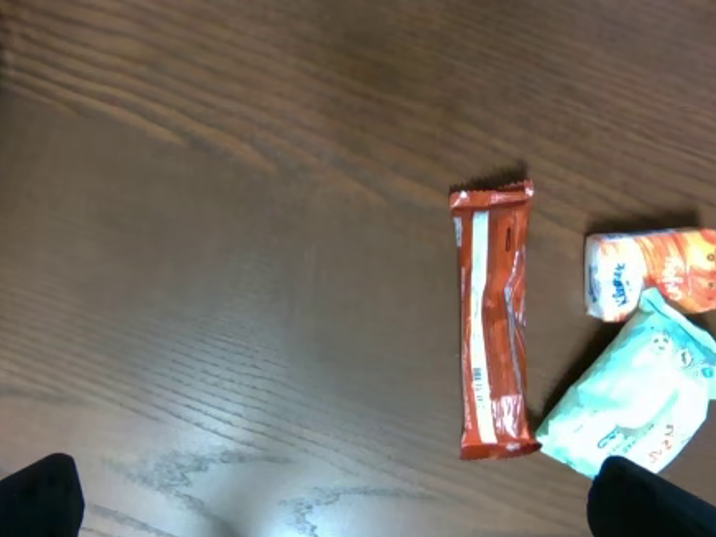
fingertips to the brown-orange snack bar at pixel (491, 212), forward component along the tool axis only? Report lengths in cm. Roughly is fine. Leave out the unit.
26
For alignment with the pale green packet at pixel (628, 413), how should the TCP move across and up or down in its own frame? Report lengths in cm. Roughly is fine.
right by 18, down by 14
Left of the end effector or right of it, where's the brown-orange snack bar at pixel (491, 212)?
right
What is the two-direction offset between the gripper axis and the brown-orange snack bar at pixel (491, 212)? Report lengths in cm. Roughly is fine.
right by 10, down by 3
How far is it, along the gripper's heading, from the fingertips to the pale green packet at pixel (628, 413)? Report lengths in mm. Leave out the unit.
191
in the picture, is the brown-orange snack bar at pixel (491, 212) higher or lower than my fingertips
higher
